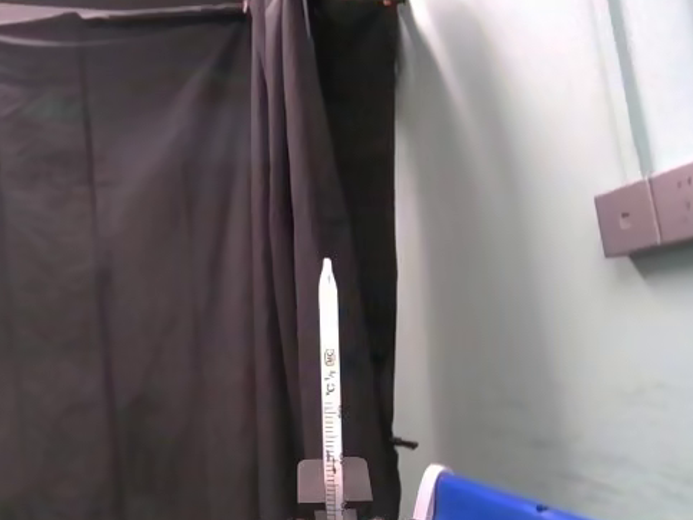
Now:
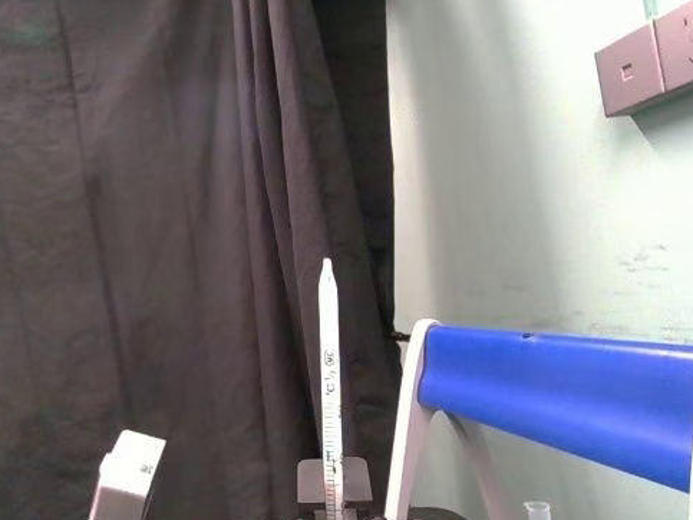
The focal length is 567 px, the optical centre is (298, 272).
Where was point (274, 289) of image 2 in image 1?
[277, 393]
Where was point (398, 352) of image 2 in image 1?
[395, 459]
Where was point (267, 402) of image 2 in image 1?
[264, 510]
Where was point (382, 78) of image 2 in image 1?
[389, 188]
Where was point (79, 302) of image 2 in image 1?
[80, 392]
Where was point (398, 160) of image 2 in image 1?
[401, 263]
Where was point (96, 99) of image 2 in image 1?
[114, 194]
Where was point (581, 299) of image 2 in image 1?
[582, 425]
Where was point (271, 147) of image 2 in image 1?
[282, 255]
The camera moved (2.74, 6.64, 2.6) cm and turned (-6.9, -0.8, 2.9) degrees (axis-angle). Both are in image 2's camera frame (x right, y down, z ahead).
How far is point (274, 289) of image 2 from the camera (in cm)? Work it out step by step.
Same point in image 1: (277, 393)
Lens distortion: small
Without the rotation = (277, 393) rotated by (6.9, 0.8, -2.9) degrees = (290, 324)
Disparity in y = 324 - 289 = 35 px
Pixels from centre = 324 - 272 = 52 px
Depth = (focal length * move down - pixels from centre * move ahead) / disparity = (567 * 6.64 - 52 * 2.6) / 35 = (3764.88 - 135.2) / 35 = 3629.68 / 35 = 103.7 cm
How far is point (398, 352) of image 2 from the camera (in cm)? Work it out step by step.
Same point in image 1: (395, 459)
Lens distortion: small
Without the rotation = (395, 459) rotated by (6.9, 0.8, -2.9) degrees = (407, 381)
Disparity in y = 381 - 352 = 29 px
Pixels from centre = 381 - 272 = 109 px
Depth = (focal length * move down - pixels from centre * move ahead) / disparity = (567 * 6.64 - 109 * 2.6) / 29 = (3764.88 - 283.4) / 29 = 3481.48 / 29 = 120.1 cm
